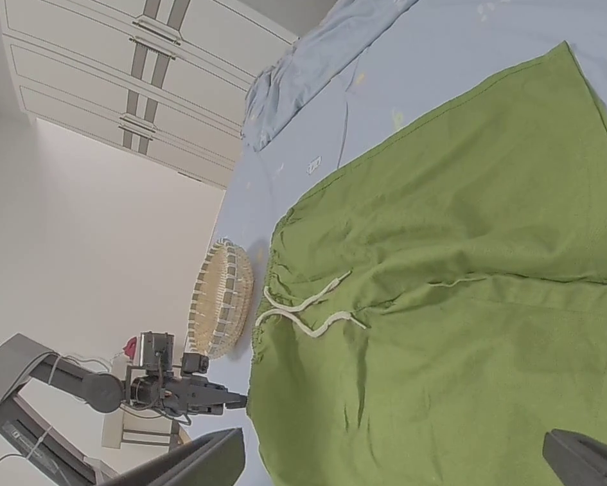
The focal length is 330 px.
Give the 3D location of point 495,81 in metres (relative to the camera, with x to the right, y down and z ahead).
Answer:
(0.187, -0.172, 0.286)

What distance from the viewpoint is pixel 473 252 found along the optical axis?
211 millimetres

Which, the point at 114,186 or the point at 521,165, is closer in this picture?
the point at 521,165

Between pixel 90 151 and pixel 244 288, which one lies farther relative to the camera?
pixel 90 151

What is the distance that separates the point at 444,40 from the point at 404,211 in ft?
0.940

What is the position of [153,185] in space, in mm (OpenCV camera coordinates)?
(-1626, -620, 3559)

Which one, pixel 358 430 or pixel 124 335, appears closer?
pixel 358 430

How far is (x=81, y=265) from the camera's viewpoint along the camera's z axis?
3.207 metres

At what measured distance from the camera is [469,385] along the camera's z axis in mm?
207

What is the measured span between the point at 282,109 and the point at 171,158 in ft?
5.692

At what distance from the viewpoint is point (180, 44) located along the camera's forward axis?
4.711ft

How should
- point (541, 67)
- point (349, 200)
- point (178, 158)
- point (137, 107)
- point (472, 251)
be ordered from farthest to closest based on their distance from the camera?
point (178, 158) > point (137, 107) > point (349, 200) > point (541, 67) > point (472, 251)

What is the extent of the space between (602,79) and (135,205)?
3.959m

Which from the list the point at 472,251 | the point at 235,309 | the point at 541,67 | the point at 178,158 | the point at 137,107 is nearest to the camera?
the point at 472,251

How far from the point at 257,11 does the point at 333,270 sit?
126.6 centimetres

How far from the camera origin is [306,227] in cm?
45.2

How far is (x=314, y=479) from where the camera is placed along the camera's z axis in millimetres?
307

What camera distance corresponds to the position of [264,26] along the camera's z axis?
1.276 metres

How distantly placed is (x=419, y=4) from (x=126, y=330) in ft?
12.057

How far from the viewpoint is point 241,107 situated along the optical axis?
1788 millimetres

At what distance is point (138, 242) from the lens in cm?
353.3

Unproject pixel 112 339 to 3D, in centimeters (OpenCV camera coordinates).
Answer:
(-199.1, 92.6, 321.8)

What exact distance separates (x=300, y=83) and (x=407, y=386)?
84.3cm
